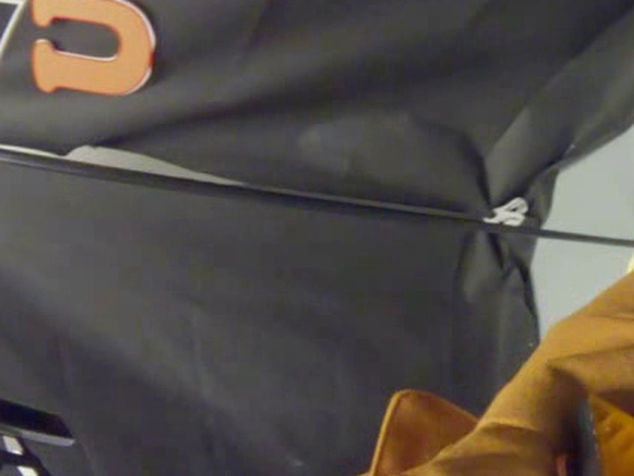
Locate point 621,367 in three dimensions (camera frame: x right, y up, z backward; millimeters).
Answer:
(91, -49, -124)

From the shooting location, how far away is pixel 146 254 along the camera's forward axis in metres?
0.95

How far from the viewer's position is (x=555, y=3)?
2.498 feet

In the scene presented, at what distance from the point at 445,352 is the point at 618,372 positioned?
3.998 feet

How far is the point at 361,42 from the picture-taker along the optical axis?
2.874 ft

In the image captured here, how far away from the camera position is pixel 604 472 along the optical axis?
3.28 inches

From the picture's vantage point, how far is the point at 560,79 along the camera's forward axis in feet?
3.30

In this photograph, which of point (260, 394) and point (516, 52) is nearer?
point (516, 52)

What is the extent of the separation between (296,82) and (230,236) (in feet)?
1.23

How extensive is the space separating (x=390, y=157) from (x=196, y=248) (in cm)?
61.5

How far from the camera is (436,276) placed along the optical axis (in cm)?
117.3

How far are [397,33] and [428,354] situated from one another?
918 mm

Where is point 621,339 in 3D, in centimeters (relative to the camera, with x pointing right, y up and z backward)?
(9.7, -4.0, -13.1)

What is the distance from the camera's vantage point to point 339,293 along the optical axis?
44.21 inches

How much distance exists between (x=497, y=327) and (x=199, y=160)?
38.64 inches

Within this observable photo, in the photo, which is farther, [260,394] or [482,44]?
[260,394]

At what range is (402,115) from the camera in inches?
44.07

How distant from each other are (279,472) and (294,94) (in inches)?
40.98

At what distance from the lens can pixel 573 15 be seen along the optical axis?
785 millimetres

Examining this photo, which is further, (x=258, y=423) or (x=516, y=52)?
(x=258, y=423)

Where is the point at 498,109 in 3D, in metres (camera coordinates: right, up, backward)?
(0.444, 0.374, -1.113)
